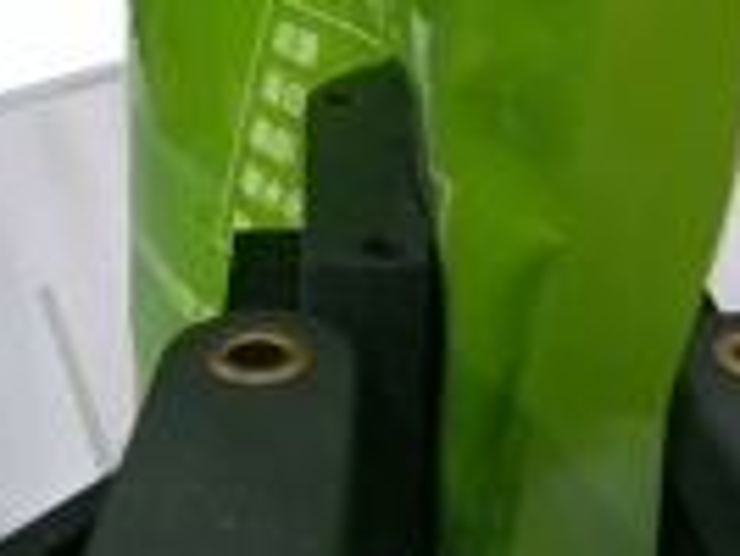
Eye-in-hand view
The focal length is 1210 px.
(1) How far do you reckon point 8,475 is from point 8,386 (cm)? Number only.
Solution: 2.0
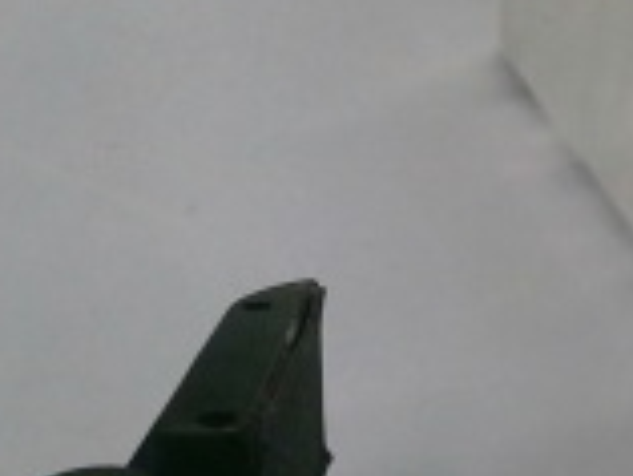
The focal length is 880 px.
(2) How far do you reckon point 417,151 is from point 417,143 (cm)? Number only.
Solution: 0.4
